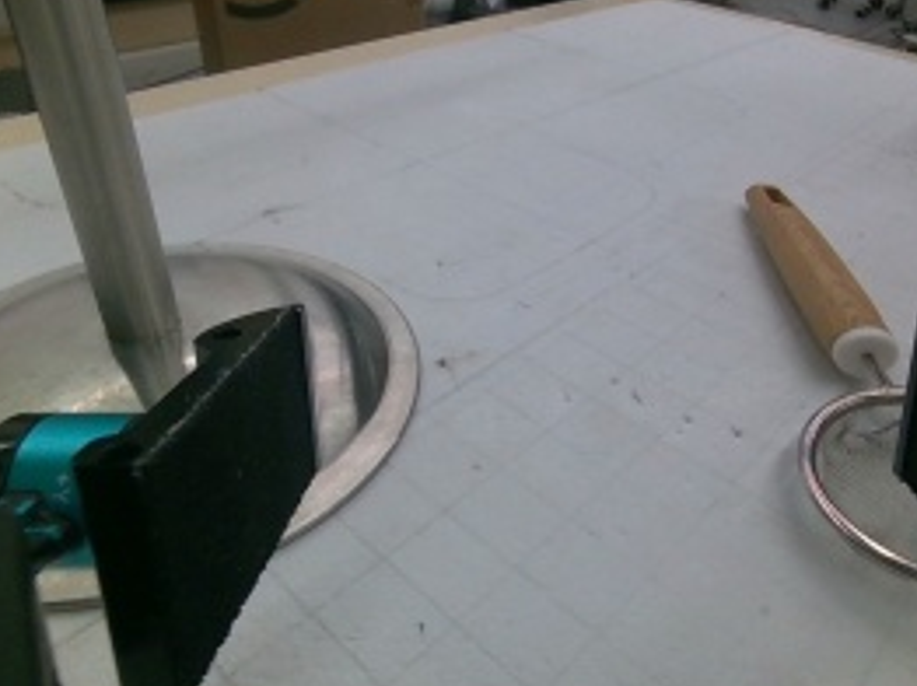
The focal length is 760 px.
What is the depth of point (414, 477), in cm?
19.7
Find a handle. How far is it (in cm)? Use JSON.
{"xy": [848, 330], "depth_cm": 23.1}
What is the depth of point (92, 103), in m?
0.17
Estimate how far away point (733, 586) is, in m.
0.18
